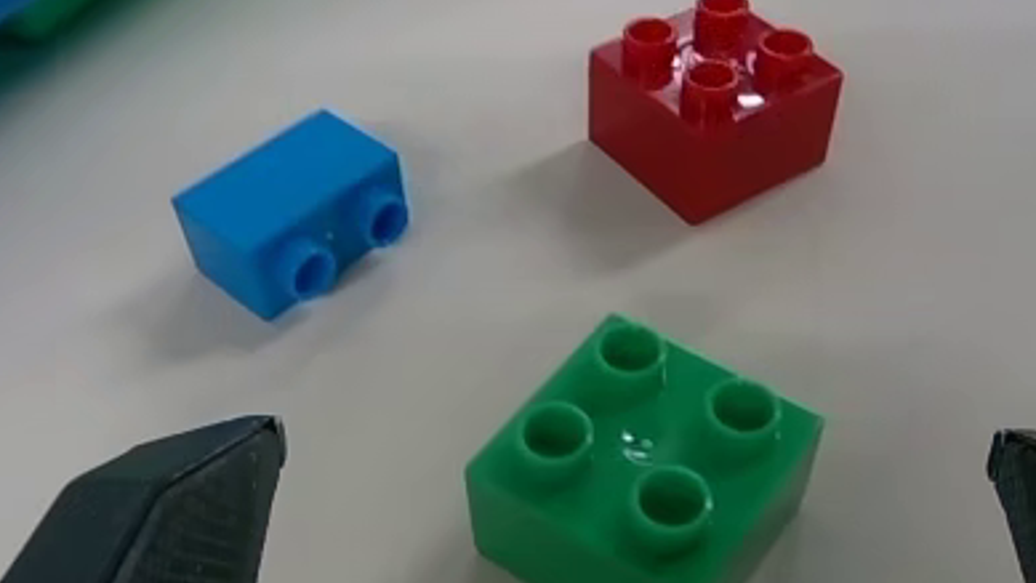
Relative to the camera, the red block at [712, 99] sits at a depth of 0.16 m.
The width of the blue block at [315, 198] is 0.04 m.
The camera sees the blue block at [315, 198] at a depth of 0.16 m.
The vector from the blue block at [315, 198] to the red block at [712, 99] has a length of 0.06 m.
